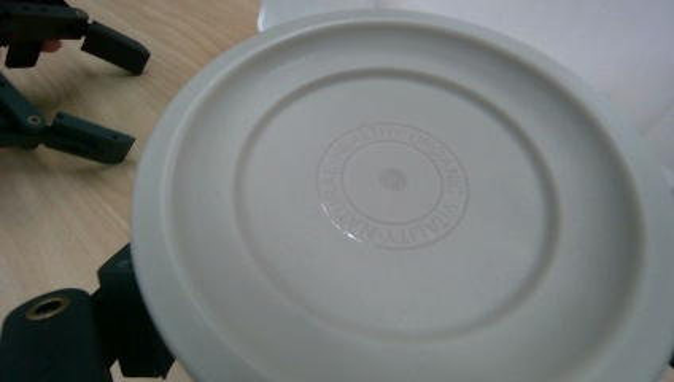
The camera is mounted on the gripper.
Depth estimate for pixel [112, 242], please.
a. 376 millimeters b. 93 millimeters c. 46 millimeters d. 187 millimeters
d. 187 millimeters
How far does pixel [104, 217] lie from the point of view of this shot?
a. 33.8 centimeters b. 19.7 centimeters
b. 19.7 centimeters
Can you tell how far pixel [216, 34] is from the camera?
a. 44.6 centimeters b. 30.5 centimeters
b. 30.5 centimeters
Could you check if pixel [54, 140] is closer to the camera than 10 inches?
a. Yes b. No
a. Yes
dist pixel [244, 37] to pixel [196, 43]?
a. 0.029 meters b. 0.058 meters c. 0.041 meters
c. 0.041 meters
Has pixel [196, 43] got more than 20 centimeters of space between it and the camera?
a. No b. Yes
b. Yes
